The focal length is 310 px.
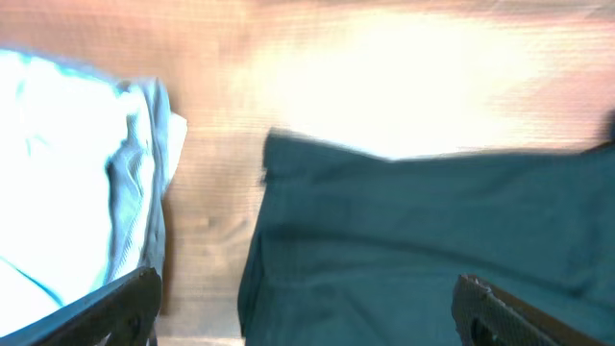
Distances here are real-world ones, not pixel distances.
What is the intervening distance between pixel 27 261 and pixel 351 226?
0.863ft

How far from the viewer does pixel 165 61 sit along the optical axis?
33.8cm

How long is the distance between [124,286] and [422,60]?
1.190 feet

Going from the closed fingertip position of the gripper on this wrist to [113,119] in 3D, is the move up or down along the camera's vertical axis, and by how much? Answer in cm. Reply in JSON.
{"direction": "up", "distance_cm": 7.1}

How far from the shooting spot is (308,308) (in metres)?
0.321

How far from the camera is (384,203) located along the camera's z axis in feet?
1.102

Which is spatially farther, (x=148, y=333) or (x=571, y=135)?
(x=571, y=135)

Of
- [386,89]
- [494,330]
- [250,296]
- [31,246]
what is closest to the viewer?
[494,330]

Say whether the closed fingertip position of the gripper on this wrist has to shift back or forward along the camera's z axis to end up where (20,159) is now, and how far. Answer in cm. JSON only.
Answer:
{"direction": "forward", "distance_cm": 10.7}

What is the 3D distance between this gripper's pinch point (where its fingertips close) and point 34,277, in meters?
0.213

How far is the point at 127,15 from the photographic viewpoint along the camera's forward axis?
1.115 feet

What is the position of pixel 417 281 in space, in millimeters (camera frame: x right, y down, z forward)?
(115, 114, 329)

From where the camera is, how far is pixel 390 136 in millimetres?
344

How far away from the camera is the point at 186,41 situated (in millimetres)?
341

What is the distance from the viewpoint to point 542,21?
0.365 m

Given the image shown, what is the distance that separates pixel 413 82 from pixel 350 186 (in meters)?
0.139

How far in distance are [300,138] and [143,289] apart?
10.40 inches

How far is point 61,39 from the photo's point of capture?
13.14 inches

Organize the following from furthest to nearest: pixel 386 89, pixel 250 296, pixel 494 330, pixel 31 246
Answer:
pixel 386 89 > pixel 250 296 > pixel 31 246 > pixel 494 330

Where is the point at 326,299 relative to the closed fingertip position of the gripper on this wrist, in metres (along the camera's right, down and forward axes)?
(0.019, 0.097, 0.228)

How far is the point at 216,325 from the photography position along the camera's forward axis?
12.48 inches

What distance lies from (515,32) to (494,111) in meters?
0.101

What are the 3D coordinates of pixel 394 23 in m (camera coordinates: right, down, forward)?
(0.098, -0.172, 0.355)

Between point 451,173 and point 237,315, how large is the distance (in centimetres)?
27.3

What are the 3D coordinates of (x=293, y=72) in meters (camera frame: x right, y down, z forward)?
(-0.017, -0.111, 0.344)

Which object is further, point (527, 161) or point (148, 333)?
point (527, 161)

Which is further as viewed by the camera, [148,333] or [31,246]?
[31,246]
